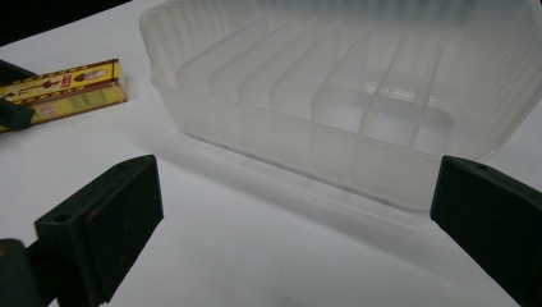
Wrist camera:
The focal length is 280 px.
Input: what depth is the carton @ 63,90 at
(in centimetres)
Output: Somewhere near 27.1 centimetres.
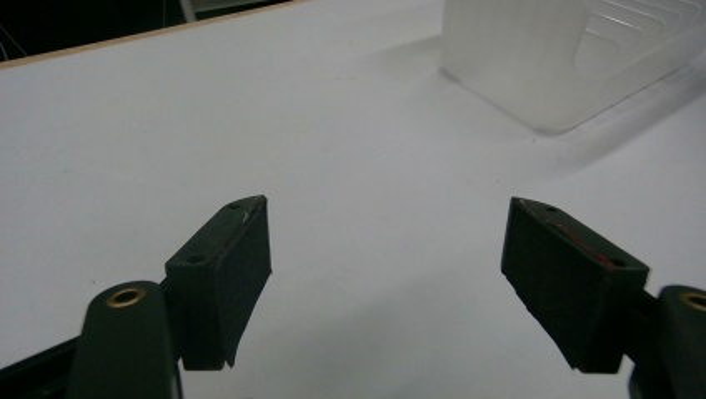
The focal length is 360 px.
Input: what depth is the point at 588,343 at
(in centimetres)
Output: Somewhere near 7.2 centimetres.
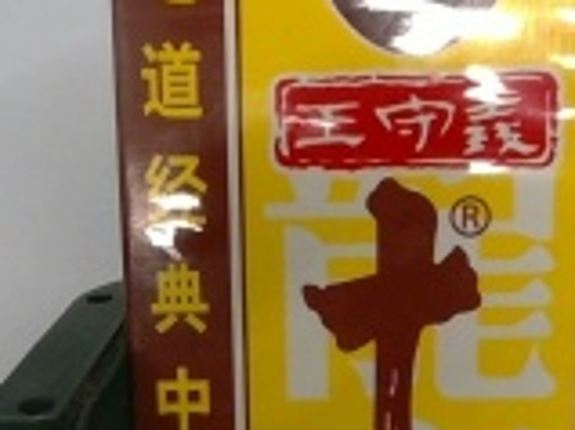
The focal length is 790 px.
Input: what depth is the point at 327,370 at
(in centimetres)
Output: Somewhere near 7.9 centimetres.
